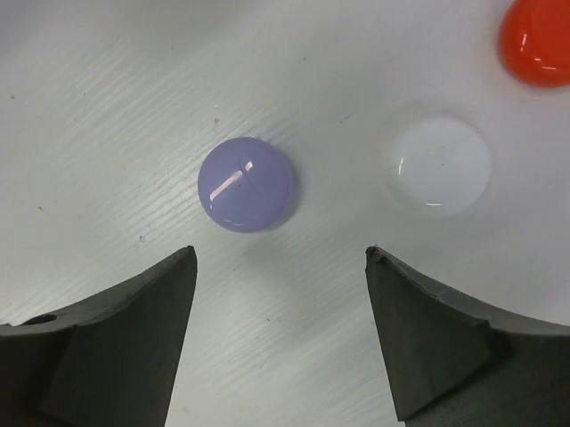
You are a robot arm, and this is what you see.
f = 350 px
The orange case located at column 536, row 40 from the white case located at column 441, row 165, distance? Close to 2.7 inches.
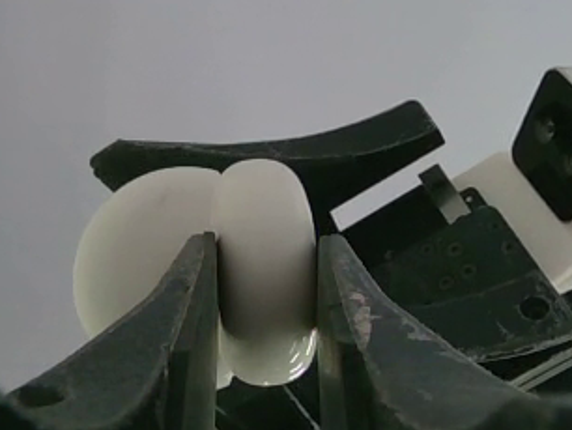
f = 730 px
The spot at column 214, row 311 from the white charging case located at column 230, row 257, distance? Close to 1.5 inches.
